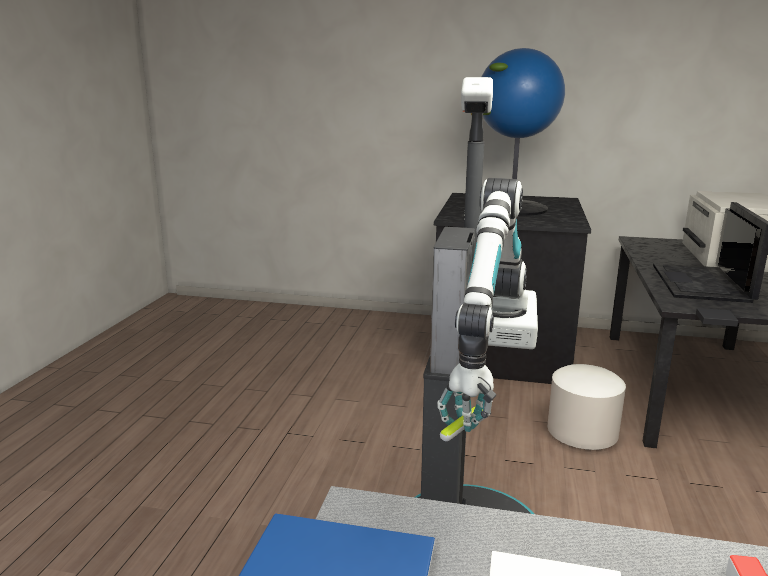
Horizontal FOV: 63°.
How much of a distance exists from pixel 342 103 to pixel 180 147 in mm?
1377

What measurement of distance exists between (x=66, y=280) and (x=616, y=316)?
3750mm

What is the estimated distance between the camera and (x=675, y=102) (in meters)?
4.13

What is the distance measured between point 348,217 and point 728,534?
3229 mm

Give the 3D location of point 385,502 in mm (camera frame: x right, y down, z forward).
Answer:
(4, 549, 1610)

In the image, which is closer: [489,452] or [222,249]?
[489,452]

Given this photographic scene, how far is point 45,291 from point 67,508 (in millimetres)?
1753

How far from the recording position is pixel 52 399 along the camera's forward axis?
3624 mm

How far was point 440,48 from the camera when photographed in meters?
4.33

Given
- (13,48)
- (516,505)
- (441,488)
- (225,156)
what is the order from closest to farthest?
(441,488), (516,505), (13,48), (225,156)

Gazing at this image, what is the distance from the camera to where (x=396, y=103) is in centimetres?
451.0

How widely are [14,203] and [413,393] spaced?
102.02 inches

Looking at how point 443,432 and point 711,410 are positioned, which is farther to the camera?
point 711,410

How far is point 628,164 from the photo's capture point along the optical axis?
4.31 m

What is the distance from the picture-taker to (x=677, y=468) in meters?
3.01

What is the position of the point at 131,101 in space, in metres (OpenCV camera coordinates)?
(-1.890, -1.396, 4.710)

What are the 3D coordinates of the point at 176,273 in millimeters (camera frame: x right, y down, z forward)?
(-1758, -123, 5333)

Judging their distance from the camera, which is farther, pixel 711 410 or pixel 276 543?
pixel 711 410

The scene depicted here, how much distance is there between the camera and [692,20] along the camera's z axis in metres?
3.97

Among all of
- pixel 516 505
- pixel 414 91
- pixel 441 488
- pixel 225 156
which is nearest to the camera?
pixel 441 488

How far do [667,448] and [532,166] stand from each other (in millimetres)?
2132

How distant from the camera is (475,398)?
3659 millimetres

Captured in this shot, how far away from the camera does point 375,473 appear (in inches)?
116.69
